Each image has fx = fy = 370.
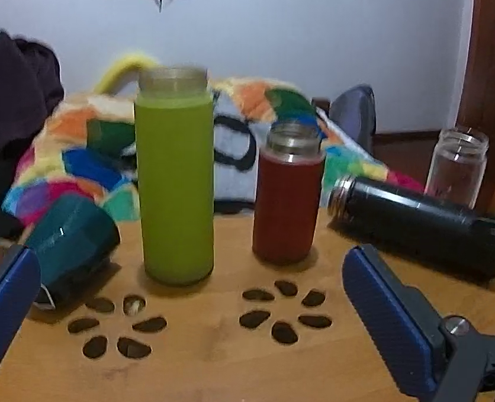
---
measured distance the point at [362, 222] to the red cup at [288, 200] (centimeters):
11.1
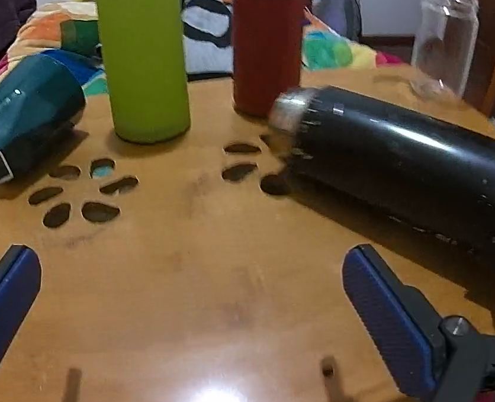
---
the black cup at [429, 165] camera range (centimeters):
17.1
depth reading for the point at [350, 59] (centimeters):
62.0
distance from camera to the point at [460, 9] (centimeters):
28.6
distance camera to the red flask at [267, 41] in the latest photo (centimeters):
26.3
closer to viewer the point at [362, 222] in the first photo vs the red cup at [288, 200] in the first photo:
red cup at [288, 200] in the first photo
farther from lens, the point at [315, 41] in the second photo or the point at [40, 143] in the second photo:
point at [315, 41] in the second photo
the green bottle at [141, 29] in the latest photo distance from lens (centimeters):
21.9
